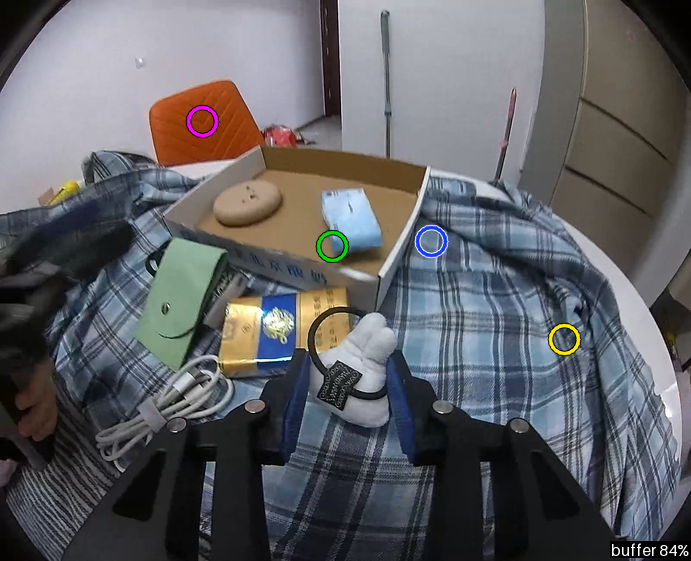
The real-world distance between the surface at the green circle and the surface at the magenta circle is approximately 86.3 cm.
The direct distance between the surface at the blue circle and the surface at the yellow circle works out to 15.7 cm.
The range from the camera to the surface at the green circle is 21.8 cm.
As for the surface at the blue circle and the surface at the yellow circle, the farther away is the surface at the blue circle.
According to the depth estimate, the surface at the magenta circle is 68.6 cm from the camera.
